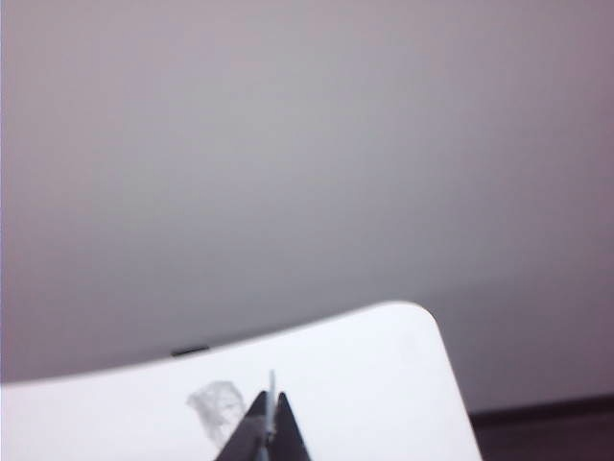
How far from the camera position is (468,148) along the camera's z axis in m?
0.745

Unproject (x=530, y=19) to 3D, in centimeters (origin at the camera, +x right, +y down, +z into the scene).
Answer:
(31.9, -30.7, 64.3)

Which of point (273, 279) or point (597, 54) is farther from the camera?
point (273, 279)

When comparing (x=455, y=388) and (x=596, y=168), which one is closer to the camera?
(x=455, y=388)

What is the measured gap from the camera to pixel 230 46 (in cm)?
67.3

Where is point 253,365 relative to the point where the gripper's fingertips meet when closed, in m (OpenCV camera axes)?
(-0.058, 0.117, 0.399)

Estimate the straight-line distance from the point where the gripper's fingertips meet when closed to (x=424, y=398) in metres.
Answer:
0.342

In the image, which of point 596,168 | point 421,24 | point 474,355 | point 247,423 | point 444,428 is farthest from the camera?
point 474,355

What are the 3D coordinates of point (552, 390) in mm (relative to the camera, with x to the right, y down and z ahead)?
(588, 395, 1075)

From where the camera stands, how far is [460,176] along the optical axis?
0.772m

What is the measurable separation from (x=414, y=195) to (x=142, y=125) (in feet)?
1.605

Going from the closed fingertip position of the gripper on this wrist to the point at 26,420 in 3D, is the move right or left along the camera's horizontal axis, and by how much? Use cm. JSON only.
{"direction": "left", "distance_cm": 32.7}

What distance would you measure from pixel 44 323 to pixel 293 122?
722 millimetres

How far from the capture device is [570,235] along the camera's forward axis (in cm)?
82.9

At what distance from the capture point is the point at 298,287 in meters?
0.908

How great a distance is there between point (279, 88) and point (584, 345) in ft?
2.865

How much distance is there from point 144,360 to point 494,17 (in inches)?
38.64

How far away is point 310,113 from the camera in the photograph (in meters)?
0.722

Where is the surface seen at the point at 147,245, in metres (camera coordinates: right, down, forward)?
(-0.325, 0.032, 0.861)

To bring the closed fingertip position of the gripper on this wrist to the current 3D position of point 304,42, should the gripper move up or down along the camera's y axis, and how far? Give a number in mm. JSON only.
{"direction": "up", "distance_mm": 321}

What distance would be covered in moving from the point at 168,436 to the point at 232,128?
1.581 feet

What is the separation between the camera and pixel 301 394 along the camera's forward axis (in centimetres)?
43.9

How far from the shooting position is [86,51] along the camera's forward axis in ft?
2.230

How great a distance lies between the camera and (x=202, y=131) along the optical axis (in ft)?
2.429

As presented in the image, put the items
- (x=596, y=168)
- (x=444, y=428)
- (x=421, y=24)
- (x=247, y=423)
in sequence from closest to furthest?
(x=247, y=423) → (x=444, y=428) → (x=421, y=24) → (x=596, y=168)

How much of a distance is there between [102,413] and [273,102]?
50.1cm
